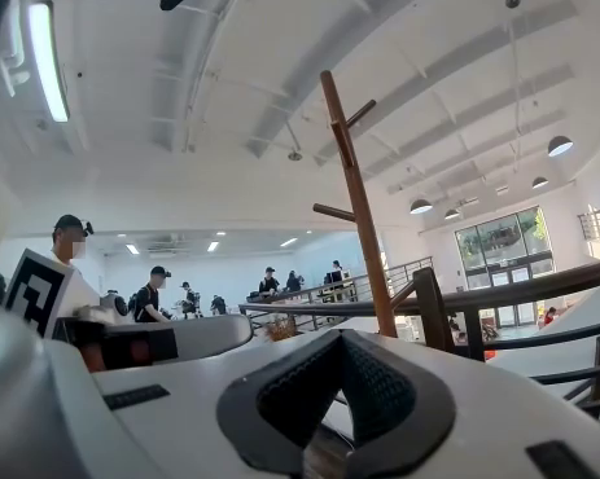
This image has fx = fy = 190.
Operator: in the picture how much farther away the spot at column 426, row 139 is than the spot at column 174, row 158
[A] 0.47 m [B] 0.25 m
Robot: A
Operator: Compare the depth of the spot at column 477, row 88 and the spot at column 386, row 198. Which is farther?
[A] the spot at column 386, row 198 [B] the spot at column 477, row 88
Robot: A
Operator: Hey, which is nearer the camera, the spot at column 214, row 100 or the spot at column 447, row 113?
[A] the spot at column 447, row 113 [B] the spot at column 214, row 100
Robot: B
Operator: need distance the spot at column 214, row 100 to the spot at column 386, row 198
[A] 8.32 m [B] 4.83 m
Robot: B
